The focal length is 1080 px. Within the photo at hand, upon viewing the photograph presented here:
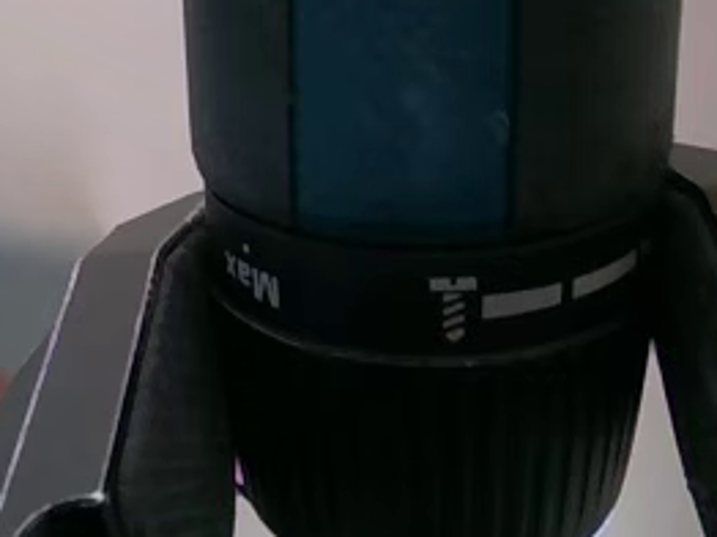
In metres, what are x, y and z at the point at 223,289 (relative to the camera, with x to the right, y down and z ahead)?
(-0.010, 0.001, 0.081)

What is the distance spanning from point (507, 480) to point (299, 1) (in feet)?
0.130

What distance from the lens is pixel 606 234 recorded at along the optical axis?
74 millimetres

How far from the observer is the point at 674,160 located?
0.273ft

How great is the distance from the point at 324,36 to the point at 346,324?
0.83 inches

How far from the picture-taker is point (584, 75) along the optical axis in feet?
0.221

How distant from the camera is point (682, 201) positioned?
0.257 ft

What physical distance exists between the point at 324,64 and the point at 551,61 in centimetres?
1.4

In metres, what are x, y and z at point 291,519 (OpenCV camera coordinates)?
(-0.005, 0.020, 0.091)

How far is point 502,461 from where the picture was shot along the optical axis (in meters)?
0.082

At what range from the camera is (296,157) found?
7.1 cm

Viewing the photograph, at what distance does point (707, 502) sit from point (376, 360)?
2.6 centimetres

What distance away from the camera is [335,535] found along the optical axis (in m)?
0.088

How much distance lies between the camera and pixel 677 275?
0.080 m

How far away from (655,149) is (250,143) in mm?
28

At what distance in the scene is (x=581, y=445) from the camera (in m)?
0.084

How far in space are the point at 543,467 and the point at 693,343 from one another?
0.015 metres

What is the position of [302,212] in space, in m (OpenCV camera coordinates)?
(-0.004, -0.004, 0.073)
